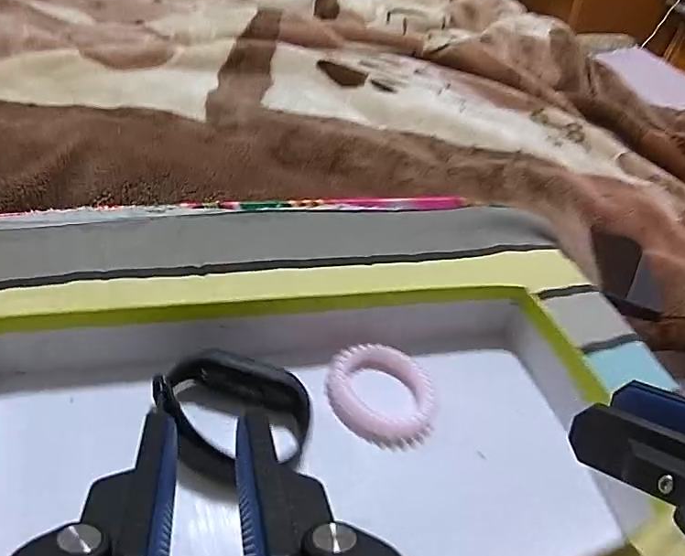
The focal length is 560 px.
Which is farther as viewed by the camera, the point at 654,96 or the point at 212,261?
the point at 654,96

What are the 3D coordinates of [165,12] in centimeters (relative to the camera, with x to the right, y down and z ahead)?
(-29.6, -48.3, 89.7)

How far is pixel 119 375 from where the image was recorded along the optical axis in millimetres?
228

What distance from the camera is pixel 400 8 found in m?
1.218

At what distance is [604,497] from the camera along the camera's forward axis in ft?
0.795

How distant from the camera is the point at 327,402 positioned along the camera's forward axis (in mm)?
248

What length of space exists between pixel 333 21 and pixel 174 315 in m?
0.956

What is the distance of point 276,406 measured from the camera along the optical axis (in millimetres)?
235

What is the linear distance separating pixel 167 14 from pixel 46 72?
0.350 metres

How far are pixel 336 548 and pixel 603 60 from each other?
5.770 feet

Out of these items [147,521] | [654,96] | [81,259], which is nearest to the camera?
[147,521]

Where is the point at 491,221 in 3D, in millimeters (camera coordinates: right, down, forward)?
(115, -42, 420)

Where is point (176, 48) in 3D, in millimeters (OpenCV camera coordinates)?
(-228, -339, 747)

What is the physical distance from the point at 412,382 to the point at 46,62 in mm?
659

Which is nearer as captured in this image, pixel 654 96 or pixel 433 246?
pixel 433 246

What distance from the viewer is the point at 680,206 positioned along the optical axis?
77.2 cm

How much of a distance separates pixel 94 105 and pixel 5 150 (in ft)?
0.506

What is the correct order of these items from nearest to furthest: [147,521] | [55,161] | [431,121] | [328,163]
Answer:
1. [147,521]
2. [55,161]
3. [328,163]
4. [431,121]

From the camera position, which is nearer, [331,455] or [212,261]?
[331,455]

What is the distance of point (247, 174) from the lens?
518mm

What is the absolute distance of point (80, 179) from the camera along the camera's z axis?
45.6 cm

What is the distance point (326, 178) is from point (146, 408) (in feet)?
1.306

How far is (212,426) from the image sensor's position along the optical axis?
0.732 ft
